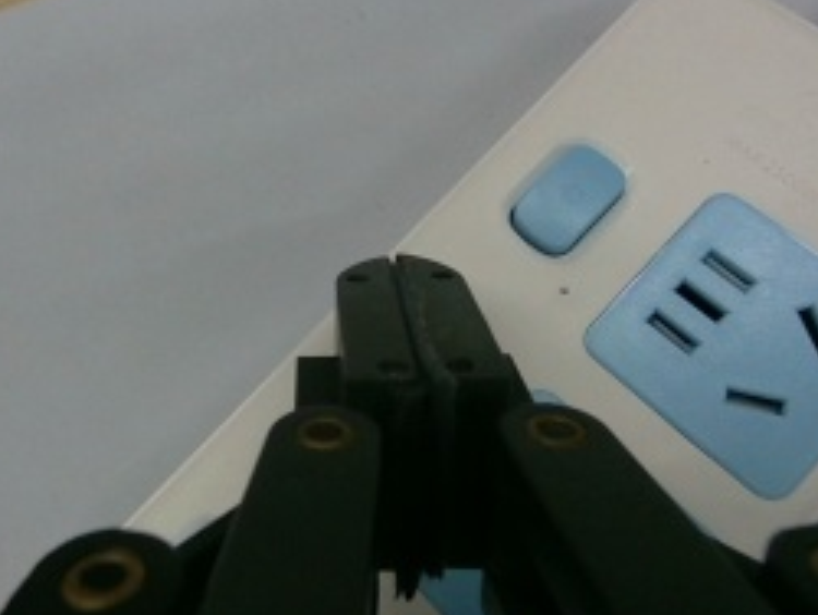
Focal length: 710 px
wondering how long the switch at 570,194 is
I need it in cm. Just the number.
1.8
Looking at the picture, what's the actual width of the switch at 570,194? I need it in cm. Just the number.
1.2
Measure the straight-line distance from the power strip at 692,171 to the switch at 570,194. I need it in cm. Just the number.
1.9
